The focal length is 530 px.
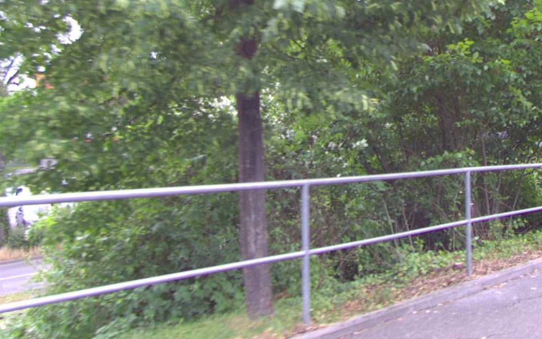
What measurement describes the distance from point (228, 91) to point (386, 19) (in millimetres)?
1233

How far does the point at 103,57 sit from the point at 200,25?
855 millimetres

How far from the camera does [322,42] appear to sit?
430 centimetres

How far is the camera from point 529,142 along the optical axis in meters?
10.2

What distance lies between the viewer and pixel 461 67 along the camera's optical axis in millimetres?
7031

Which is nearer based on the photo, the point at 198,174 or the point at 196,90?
the point at 196,90

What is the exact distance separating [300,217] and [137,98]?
381 cm

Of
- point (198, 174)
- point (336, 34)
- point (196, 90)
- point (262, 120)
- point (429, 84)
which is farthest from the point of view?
point (429, 84)

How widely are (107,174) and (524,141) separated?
9080 millimetres

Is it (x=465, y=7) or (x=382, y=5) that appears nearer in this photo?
(x=382, y=5)

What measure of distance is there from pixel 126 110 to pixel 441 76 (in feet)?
17.0

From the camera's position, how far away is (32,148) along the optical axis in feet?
11.8

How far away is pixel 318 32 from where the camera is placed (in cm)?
394

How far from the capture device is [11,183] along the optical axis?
4764 mm

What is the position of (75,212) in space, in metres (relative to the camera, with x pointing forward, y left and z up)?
(5.02, 1.82, -0.38)

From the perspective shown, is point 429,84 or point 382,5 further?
point 429,84

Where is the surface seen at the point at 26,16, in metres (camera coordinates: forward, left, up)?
(3.51, 1.63, 0.98)

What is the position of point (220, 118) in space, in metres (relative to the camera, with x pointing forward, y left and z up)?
(4.53, 0.43, 0.42)

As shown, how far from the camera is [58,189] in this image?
477 cm

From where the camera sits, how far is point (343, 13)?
11.5 feet

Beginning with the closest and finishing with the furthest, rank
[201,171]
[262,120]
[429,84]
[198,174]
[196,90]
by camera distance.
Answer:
[196,90], [262,120], [201,171], [198,174], [429,84]

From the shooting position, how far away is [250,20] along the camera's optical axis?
3648 mm

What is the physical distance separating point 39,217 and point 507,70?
6899mm
